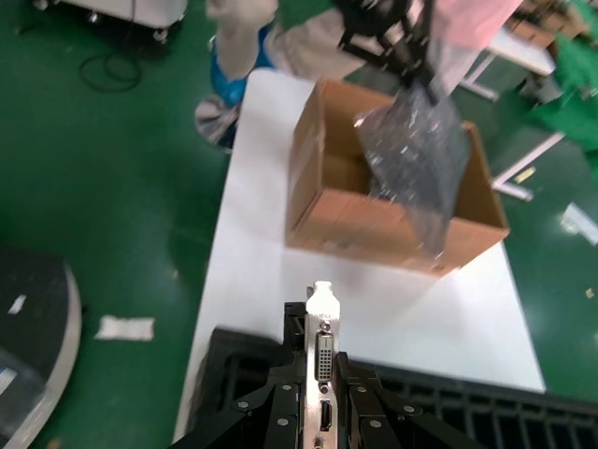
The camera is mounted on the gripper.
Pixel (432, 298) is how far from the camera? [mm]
about 646 millimetres
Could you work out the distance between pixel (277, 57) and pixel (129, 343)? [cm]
about 103.4 centimetres
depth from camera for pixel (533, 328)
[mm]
about 1636 millimetres
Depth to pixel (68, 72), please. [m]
about 1.512 metres
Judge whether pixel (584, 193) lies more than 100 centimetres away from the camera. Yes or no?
yes
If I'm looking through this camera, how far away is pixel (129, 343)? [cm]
about 106.6 centimetres
